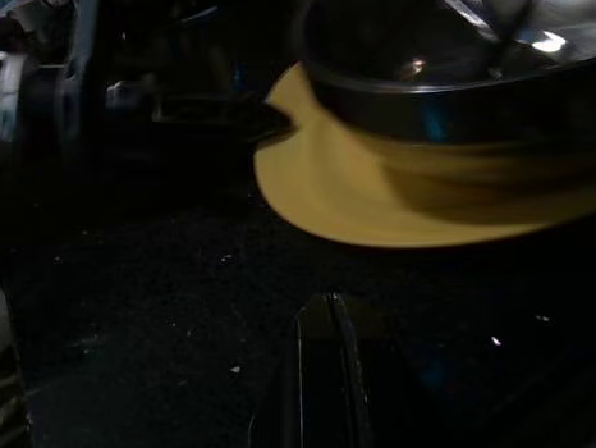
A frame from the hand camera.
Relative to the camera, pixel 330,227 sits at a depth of 209 mm.
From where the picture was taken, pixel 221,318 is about 199 mm away.
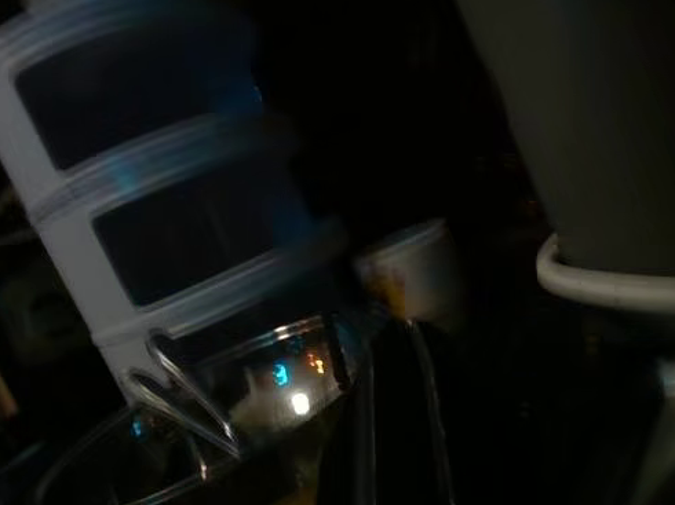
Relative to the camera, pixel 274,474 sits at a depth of 193 mm.
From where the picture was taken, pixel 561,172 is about 287 mm away.
